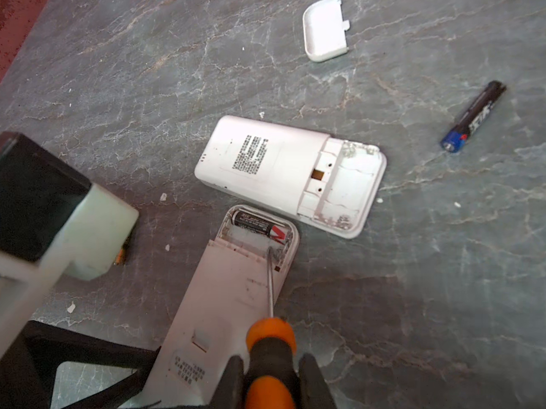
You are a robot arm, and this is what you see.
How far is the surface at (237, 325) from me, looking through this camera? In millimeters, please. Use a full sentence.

The range from the camera to the surface at (237, 325) is 159 millimeters.

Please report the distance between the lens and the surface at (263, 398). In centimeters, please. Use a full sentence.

Looking through the camera, the surface at (263, 398) is about 7 centimeters away.

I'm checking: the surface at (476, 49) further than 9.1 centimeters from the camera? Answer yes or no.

yes

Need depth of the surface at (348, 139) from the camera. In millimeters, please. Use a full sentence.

From the viewpoint of this photo, the surface at (348, 139) is 192 millimeters away.

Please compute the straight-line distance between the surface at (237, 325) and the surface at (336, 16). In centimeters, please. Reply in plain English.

Straight-line distance, the surface at (237, 325) to the surface at (336, 16): 23 centimeters.

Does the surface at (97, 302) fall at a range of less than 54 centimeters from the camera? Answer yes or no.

yes

